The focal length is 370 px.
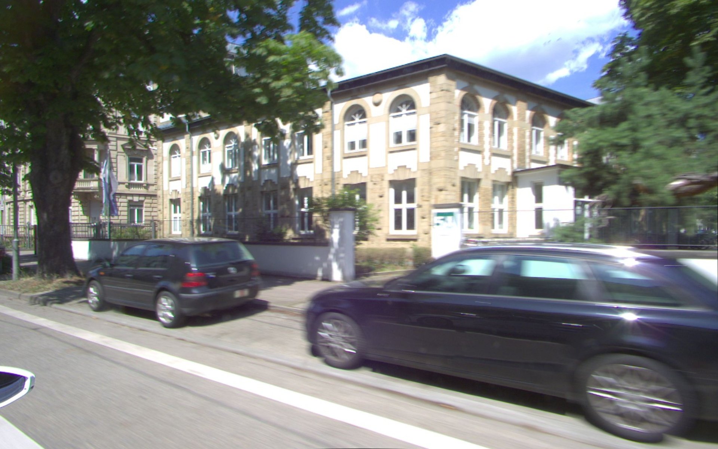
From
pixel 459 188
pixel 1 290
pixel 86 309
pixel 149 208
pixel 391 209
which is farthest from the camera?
pixel 149 208

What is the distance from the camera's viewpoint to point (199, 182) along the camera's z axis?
23132mm

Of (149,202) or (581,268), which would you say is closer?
(581,268)

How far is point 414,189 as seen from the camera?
53.2 feet

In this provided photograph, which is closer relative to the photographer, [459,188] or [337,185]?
[459,188]

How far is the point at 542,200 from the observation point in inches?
705

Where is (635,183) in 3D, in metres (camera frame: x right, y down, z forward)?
(6.09, -1.01, 8.08)

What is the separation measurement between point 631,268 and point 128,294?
294 inches

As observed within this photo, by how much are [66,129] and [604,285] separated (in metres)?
12.7

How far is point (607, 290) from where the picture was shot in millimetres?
3089

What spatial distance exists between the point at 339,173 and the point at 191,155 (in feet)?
37.9

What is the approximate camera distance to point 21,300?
8741 mm

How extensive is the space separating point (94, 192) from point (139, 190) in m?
3.43

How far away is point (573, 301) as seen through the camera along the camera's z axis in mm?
4309

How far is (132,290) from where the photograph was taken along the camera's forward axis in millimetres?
6722

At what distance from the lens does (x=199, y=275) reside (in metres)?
6.05

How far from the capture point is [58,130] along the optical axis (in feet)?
32.7

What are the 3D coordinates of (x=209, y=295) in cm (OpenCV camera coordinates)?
(-246, 102, 603)

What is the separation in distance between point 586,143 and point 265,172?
15.0m

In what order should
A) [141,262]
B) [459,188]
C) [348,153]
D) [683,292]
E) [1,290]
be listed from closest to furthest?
[683,292] < [141,262] < [1,290] < [459,188] < [348,153]

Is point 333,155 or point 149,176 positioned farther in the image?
point 149,176

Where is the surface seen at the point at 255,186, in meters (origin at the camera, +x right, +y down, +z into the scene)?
(-5.78, -2.40, 20.46)

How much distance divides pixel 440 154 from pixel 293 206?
8091 mm
